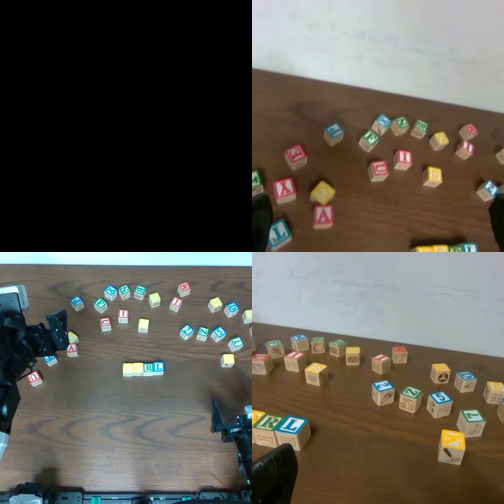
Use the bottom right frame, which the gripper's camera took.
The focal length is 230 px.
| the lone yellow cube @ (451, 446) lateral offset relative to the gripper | 5.7 cm to the right |
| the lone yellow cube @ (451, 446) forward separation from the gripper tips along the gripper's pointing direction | 15.3 cm |
